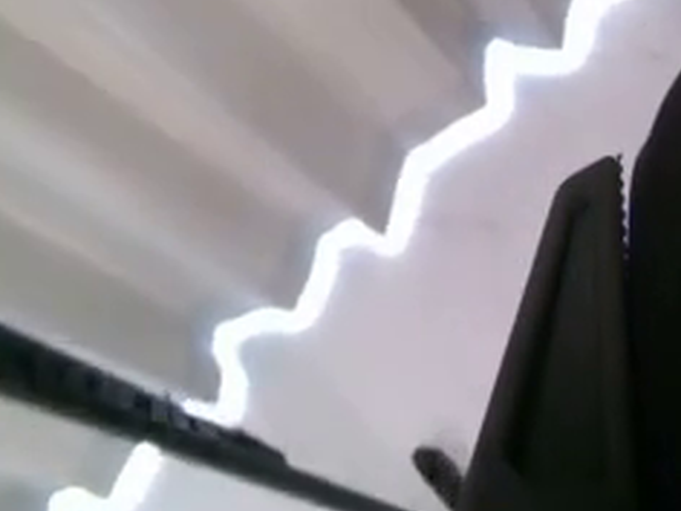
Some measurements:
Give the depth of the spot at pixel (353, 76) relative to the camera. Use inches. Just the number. 57.2
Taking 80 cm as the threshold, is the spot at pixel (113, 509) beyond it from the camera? yes
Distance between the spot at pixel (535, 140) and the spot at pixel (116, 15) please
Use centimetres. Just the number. 60.0
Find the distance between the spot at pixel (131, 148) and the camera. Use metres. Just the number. 1.335
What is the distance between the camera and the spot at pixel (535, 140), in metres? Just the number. 1.398
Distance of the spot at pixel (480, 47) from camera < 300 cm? yes
